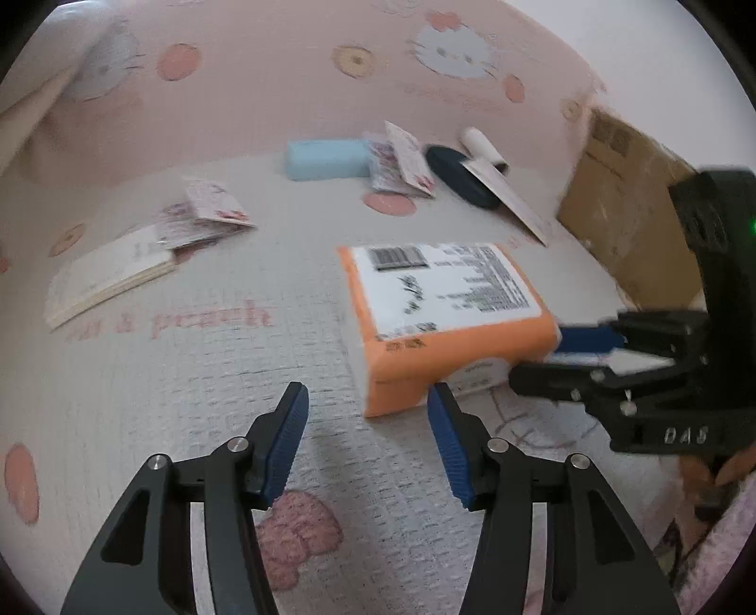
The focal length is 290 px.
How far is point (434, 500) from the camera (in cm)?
11.3
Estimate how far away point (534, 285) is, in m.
0.237
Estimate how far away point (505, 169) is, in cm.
40.1
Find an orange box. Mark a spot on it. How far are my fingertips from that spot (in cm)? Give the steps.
Where the fingertips would meet: pixel (371, 391), depth ≈ 13.1 cm
Orange box: pixel (452, 312), depth ≈ 12.8 cm
Forward = object depth - fingertip depth = 12.8 - 13.1 = -0.3 cm
Right of the fingertips ≈ 3.7 cm
Down from the fingertips ≈ -3.6 cm
Total distance = √(forward² + right² + down²) = √((-0.3)² + 3.7² + (-3.6)²) = 5.2 cm
